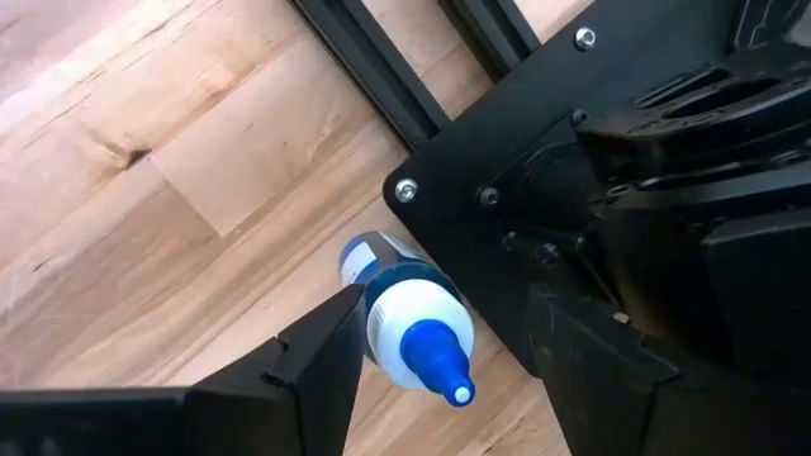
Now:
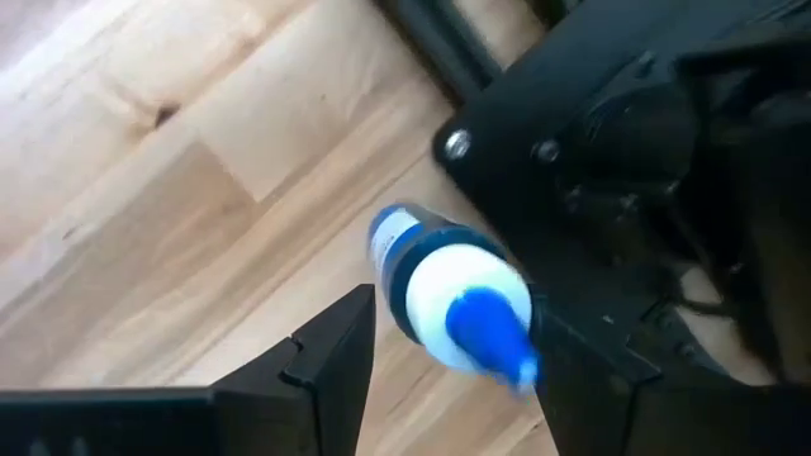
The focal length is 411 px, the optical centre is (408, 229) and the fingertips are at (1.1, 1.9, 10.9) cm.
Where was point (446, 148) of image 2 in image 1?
[396, 193]
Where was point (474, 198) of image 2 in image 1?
[421, 240]
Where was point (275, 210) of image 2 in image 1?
[239, 245]
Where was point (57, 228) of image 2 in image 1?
[28, 261]
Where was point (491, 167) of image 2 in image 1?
[436, 211]
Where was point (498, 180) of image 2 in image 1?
[444, 223]
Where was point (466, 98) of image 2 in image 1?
[416, 146]
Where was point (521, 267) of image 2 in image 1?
[467, 303]
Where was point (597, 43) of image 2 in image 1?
[535, 100]
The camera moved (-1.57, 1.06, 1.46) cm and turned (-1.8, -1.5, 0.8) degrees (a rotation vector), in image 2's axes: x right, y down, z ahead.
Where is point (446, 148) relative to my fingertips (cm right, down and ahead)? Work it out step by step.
Same point in image 1: (396, 193)
Lens distortion: small
Without the rotation = (396, 193) rotated by (1.8, 1.5, -0.8) degrees = (406, 180)
Parallax in x = 406 − 446 = -40 px
Pixels from centre = 406 − 408 = -2 px
Depth = (focal length × move right − pixels from centre × move ahead) / parallax = (411 × (-1.57) − (-2) × 1.46) / (-40) = (-645.27 − (-2.92)) / (-40) = -642.35 / (-40) = 16.1 cm
Right of the camera = (x − centre x) × depth / focal length = (446 − 408) × 16.1 / 411 = 1.5 cm
Down from the camera = (y − centre y) × depth / focal length = (148 − 229) × 16.1 / 411 = -3.2 cm
From the fingertips = (right, down, depth) − fingertips = (1.5, -3.2, 16.1) − (1.1, 1.9, 10.9) = (0.4, -5.1, 5.2) cm
Between the fingers? no
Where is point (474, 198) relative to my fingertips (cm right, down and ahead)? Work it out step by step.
Same point in image 1: (421, 240)
Lens distortion: small
Without the rotation = (421, 240) rotated by (1.8, 1.5, -0.8) degrees = (432, 227)
Parallax in x = 432 − 474 = -42 px
Pixels from centre = 432 − 408 = 24 px
Depth = (focal length × move right − pixels from centre × move ahead) / parallax = (411 × (-1.57) − 24 × 1.46) / (-42) = (-645.27 − 35.04) / (-42) = -680.31 / (-42) = 16.2 cm
Right of the camera = (x − centre x) × depth / focal length = (474 − 408) × 16.2 / 411 = 2.6 cm
Down from the camera = (y − centre y) × depth / focal length = (198 − 229) × 16.2 / 411 = -1.2 cm
From the fingertips = (right, down, depth) − fingertips = (2.6, -1.2, 16.2) − (1.1, 1.9, 10.9) = (1.5, -3.1, 5.3) cm
Between the fingers? no
